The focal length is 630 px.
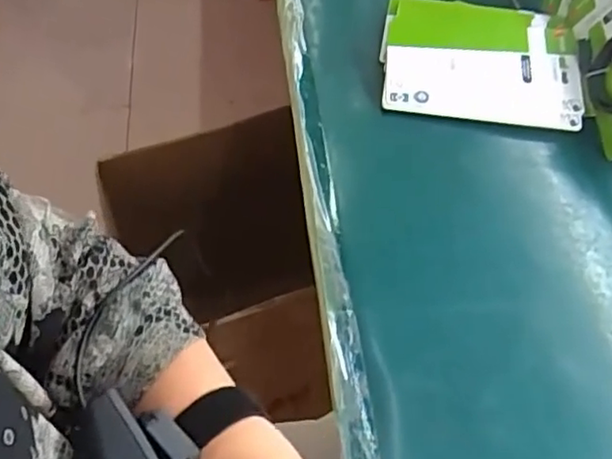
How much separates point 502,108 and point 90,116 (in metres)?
1.580

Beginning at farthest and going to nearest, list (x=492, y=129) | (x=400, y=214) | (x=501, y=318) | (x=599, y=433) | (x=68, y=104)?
(x=68, y=104) → (x=492, y=129) → (x=400, y=214) → (x=501, y=318) → (x=599, y=433)

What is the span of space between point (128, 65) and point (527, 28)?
1.559 m

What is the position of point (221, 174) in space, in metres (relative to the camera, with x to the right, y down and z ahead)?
(-0.148, -0.096, 1.079)

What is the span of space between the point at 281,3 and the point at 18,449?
1.978ft

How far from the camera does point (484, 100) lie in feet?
1.961

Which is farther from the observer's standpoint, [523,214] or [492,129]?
[492,129]

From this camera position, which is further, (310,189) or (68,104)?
(68,104)

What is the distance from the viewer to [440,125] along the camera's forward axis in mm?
592

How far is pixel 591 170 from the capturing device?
578mm

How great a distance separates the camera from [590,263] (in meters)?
0.509

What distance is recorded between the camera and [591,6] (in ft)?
2.032

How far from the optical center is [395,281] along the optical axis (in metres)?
0.490

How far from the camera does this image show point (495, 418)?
436 millimetres

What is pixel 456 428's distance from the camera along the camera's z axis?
17.06 inches

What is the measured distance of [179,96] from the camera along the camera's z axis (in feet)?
6.339

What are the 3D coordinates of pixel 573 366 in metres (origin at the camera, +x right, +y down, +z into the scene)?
(0.185, 0.094, 0.452)

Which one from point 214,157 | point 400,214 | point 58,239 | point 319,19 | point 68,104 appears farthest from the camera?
point 68,104

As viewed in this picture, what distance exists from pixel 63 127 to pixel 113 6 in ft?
1.410

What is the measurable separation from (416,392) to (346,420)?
0.182ft

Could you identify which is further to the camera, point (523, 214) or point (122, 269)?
point (523, 214)

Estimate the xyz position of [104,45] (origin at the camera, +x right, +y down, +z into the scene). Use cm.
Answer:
(-64.4, -58.7, 193.9)

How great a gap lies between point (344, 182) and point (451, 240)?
0.345 ft
